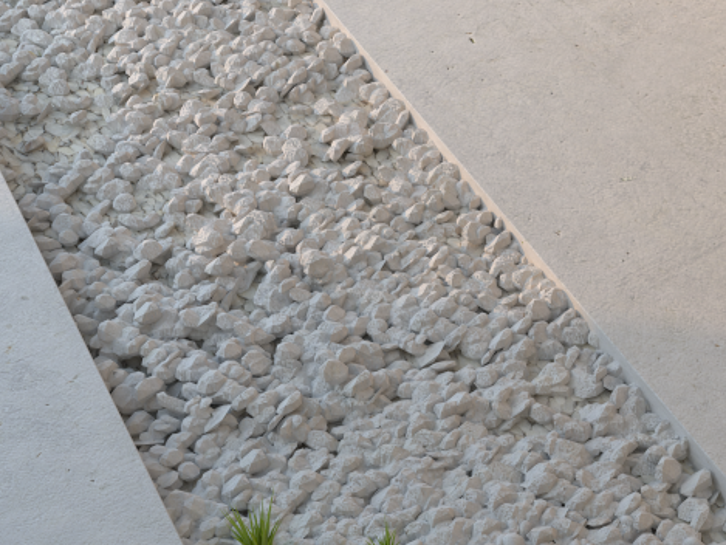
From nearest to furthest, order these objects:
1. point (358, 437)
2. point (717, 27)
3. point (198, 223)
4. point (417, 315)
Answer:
point (358, 437) < point (417, 315) < point (198, 223) < point (717, 27)

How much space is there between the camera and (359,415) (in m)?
2.31

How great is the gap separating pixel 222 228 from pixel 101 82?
2.04 ft

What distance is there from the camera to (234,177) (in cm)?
275

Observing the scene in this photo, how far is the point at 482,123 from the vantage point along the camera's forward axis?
2.86m

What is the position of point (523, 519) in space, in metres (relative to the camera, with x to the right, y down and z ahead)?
(0.25, 0.38, 2.12)

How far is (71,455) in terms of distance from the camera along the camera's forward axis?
2141 mm

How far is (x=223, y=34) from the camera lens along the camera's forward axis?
3158mm

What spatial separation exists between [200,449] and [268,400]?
14 cm

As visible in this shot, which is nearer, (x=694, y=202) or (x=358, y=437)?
(x=358, y=437)

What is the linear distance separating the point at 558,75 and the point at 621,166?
32 cm

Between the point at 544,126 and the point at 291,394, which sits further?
the point at 544,126

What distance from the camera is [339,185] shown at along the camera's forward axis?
2.76 meters

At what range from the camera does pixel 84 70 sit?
10.2ft

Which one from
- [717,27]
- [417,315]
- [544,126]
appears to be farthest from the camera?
[717,27]

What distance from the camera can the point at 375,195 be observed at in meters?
2.75

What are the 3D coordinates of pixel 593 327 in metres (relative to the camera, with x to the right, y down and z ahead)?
(0.41, 0.10, 2.43)

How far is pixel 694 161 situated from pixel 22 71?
1.46m

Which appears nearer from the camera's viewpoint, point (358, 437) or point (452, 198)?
point (358, 437)

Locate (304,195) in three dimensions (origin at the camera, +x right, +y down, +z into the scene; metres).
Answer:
(-0.12, -0.15, 2.76)

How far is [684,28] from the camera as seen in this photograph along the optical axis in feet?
10.1

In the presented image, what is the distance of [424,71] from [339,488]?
1.13 metres

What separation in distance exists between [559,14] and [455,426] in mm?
1212
